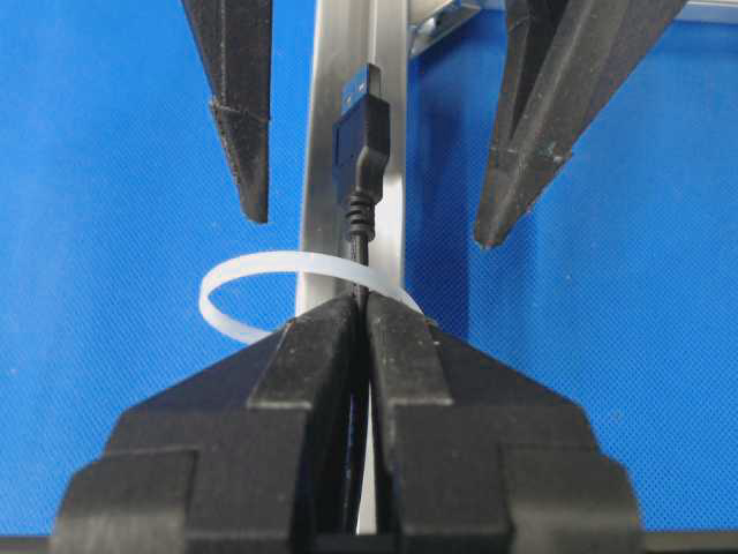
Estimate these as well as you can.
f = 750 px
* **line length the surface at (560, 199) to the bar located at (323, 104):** 3.4 inches
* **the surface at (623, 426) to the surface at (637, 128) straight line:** 4.2 inches
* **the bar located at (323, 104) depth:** 8.8 inches
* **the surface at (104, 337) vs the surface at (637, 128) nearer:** The surface at (104, 337)
